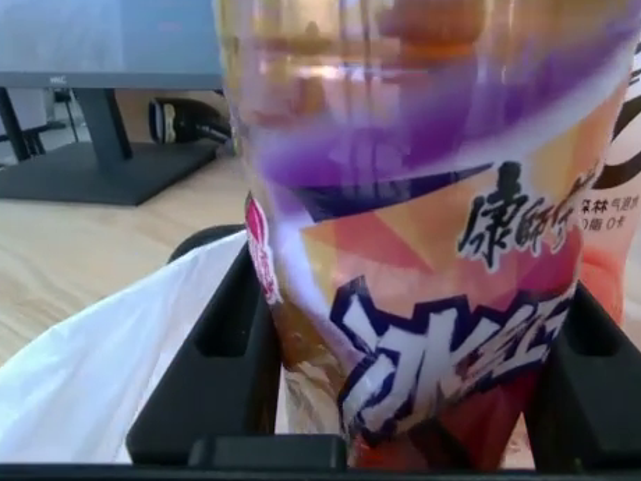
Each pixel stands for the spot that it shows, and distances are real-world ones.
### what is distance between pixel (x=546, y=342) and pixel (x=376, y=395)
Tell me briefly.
Roughly 3.1 centimeters.

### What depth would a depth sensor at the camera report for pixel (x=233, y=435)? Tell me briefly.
Depth: 6.6 centimeters.

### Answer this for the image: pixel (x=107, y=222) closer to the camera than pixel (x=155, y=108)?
yes

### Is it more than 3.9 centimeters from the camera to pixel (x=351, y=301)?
yes

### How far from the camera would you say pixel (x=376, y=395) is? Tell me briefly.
7.4 centimeters from the camera.

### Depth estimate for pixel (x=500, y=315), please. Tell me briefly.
It's about 6.7 centimeters away.

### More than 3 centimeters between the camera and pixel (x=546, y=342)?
yes

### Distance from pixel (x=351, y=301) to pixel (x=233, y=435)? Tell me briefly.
approx 2.5 centimeters

